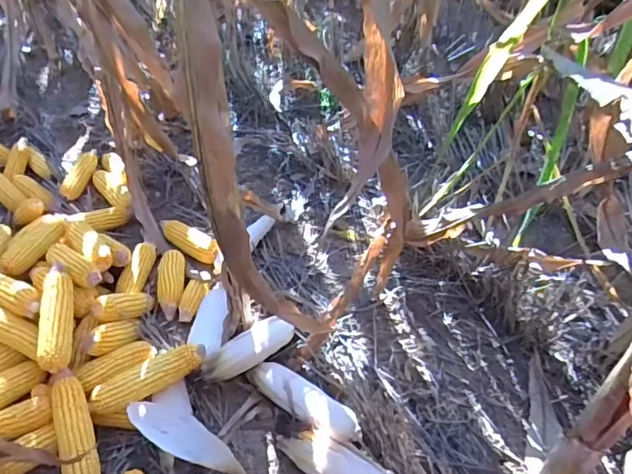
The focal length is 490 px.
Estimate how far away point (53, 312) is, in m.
0.864
